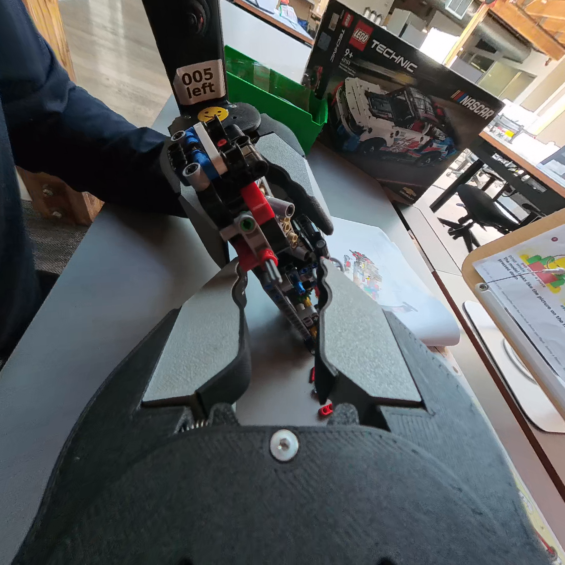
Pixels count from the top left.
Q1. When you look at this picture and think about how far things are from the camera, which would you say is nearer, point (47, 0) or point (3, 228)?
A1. point (3, 228)

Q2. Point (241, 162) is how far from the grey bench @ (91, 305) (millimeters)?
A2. roughly 218 mm

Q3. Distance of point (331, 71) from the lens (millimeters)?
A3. roughly 604 mm

